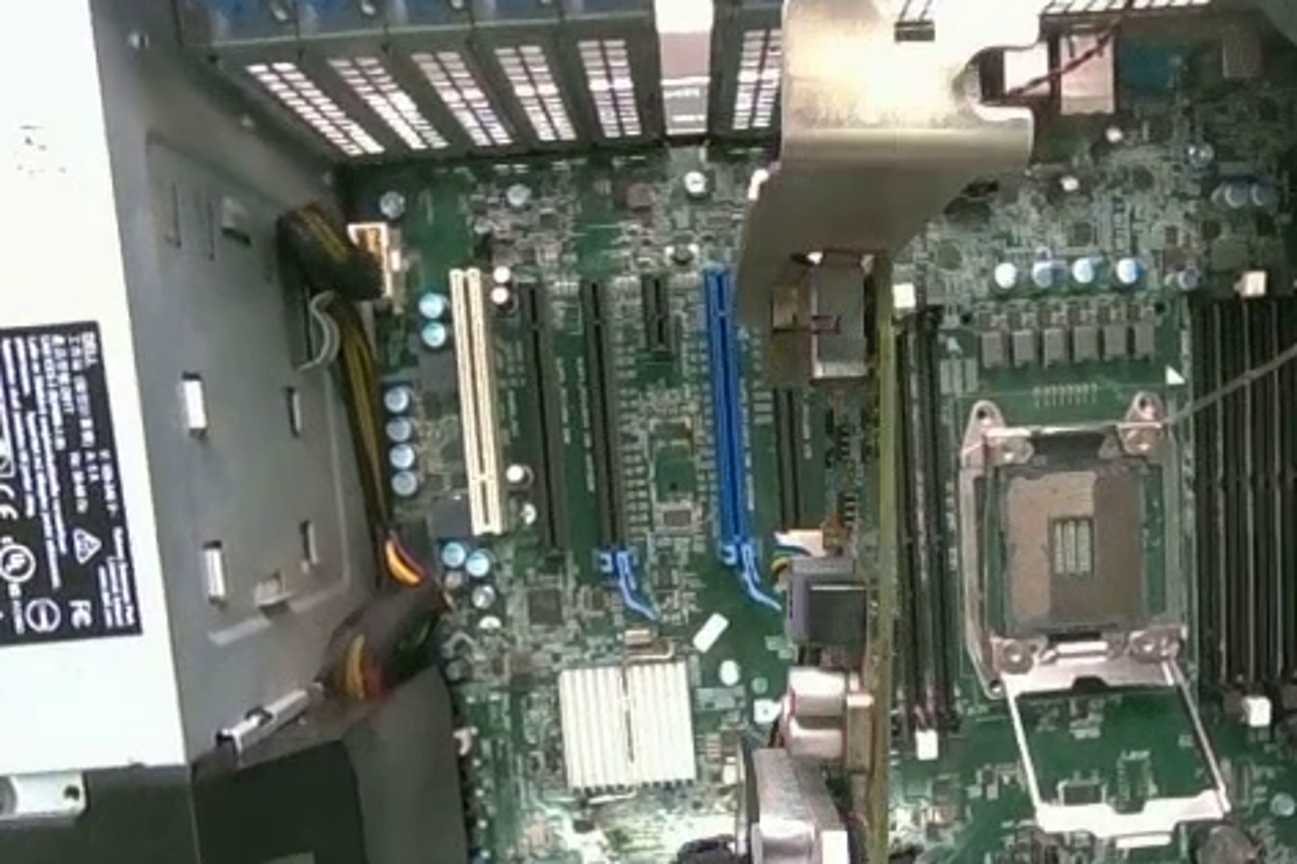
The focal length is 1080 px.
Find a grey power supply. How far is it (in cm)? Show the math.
Pixel: (26, 489)
Edges: (115, 12), (115, 766)
Span in the image = 766 − 12 = 754 px
Actual span ≈ 15.6 cm
Distance = focal length × actual span / span in the image = 1080 × 15.6 / 754 = 22.3 cm
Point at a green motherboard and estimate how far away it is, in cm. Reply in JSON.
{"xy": [656, 464], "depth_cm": 36.5}
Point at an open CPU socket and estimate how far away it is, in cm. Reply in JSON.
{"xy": [1079, 533], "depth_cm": 37.1}
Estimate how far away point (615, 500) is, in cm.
35.9
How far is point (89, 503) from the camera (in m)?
0.220
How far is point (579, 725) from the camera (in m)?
0.368
